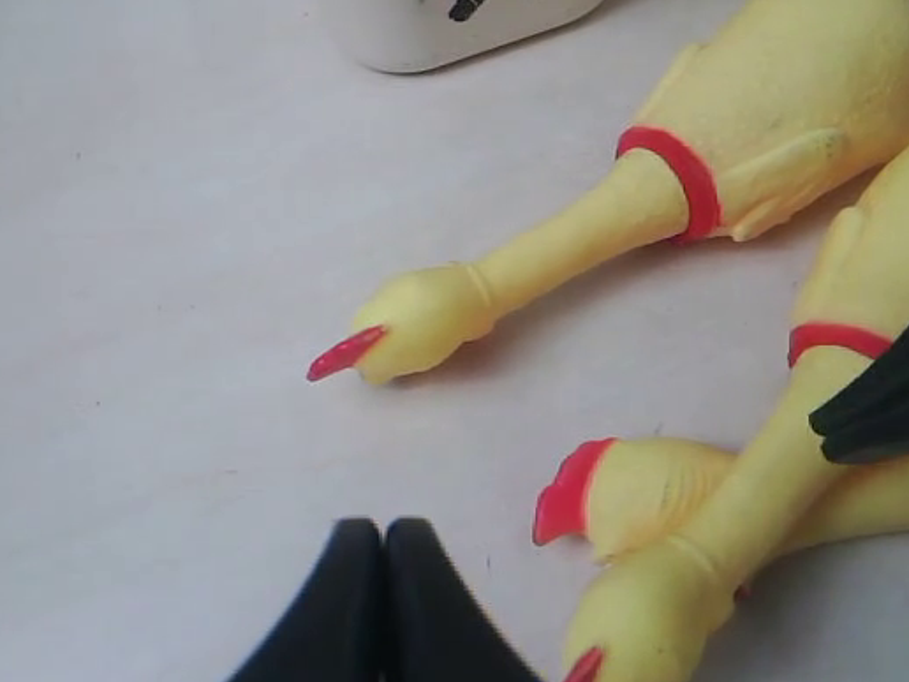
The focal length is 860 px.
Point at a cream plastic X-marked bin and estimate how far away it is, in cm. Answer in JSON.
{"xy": [407, 18], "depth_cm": 41.1}
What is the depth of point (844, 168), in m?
0.34
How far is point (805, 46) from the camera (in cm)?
32.6
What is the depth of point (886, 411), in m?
0.22
